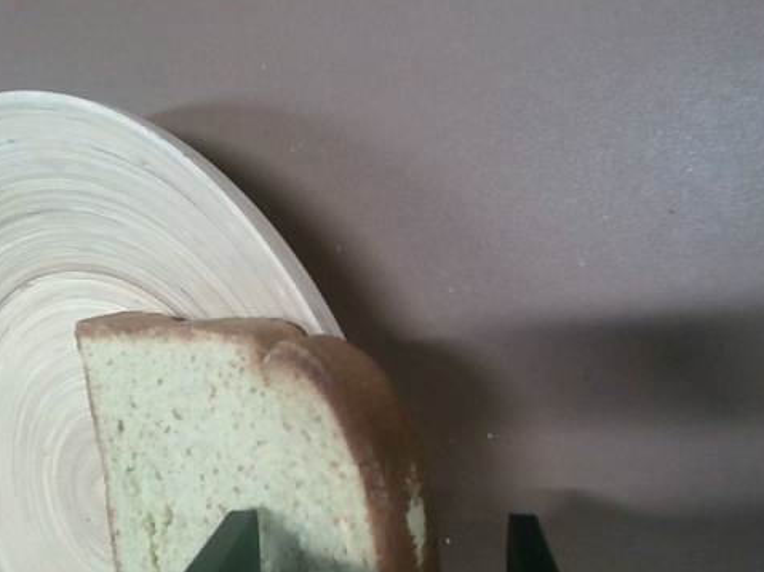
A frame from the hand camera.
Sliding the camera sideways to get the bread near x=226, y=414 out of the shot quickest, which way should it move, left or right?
right
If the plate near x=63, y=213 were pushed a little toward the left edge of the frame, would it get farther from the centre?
yes
